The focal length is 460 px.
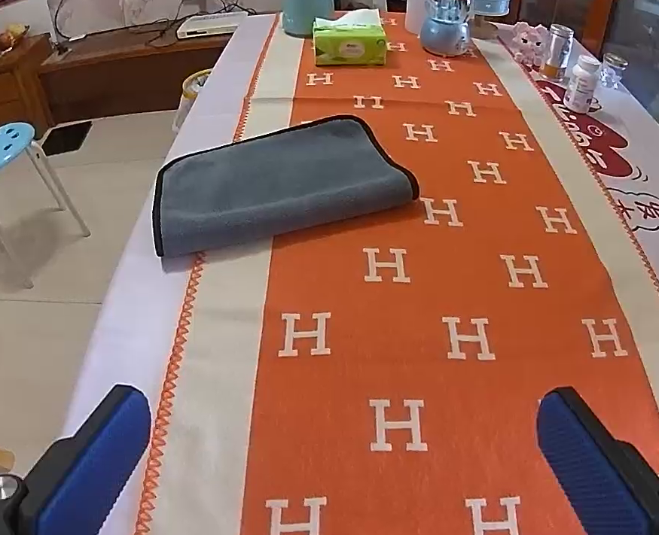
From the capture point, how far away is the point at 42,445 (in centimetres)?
105.1

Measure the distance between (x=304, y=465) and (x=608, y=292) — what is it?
36.5 centimetres

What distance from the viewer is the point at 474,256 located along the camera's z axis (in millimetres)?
477

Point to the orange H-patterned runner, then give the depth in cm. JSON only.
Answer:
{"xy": [440, 322], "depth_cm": 42.3}

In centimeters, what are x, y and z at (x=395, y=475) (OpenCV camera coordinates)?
(4.9, 15.9, 32.7)

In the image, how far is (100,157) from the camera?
1.92 m

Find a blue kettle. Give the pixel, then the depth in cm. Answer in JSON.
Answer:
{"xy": [306, 6], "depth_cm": 85.5}

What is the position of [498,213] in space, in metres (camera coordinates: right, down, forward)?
(0.202, -0.064, 0.527)

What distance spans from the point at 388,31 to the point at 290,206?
653 mm

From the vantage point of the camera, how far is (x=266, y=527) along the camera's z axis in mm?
300

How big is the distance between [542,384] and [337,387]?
0.18m

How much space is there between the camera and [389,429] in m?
0.35

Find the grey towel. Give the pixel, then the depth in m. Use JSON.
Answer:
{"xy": [278, 183], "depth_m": 0.535}

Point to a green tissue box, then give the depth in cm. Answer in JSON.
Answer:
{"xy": [349, 41], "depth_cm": 76.5}

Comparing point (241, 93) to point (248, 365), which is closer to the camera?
point (248, 365)

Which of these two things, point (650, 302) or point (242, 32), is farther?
point (242, 32)

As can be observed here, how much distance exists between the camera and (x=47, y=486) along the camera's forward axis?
0.07 m

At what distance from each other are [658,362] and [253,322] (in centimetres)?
41.0

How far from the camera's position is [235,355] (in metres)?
0.40

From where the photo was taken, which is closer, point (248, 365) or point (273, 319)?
point (248, 365)

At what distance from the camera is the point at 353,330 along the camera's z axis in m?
0.42
